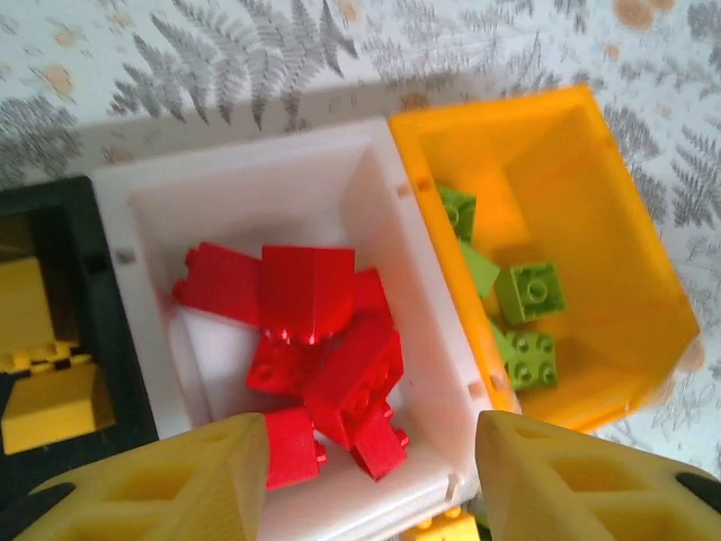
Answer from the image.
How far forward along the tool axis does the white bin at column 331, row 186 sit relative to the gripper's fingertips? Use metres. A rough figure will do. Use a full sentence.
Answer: The axial distance from the jaws to the white bin at column 331, row 186 is 0.15 metres.
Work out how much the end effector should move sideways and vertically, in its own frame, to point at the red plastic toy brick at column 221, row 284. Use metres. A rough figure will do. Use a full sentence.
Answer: To line the gripper up with the red plastic toy brick at column 221, row 284 in its own frame, it should move 0.07 metres left and 0.02 metres down.
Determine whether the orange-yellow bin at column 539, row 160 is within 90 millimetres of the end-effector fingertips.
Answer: Nope.
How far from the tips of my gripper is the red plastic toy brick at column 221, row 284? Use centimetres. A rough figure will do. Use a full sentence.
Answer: From the end effector fingertips to the red plastic toy brick at column 221, row 284 it is 13 centimetres.
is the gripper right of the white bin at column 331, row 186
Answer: Yep.
